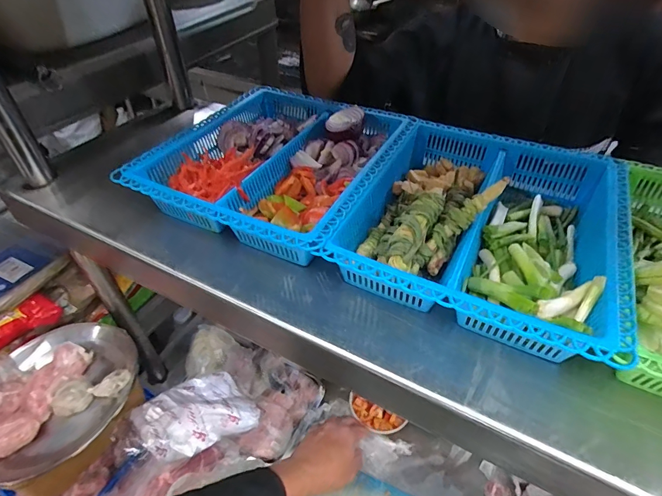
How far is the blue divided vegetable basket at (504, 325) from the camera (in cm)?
35.9
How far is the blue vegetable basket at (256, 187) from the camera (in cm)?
42.9
